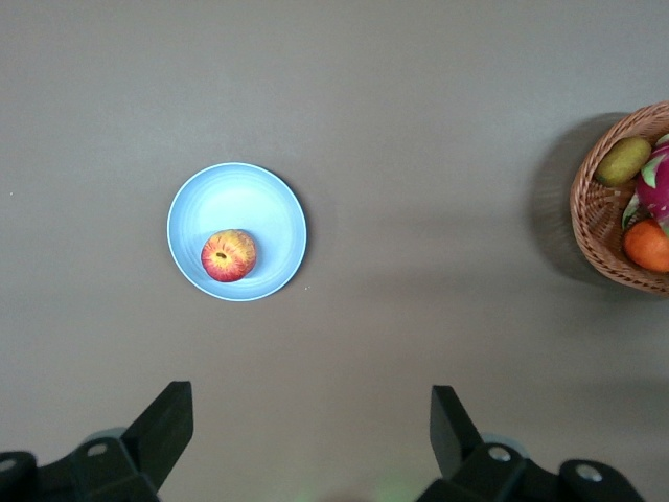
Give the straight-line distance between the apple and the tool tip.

I estimate 403 millimeters.

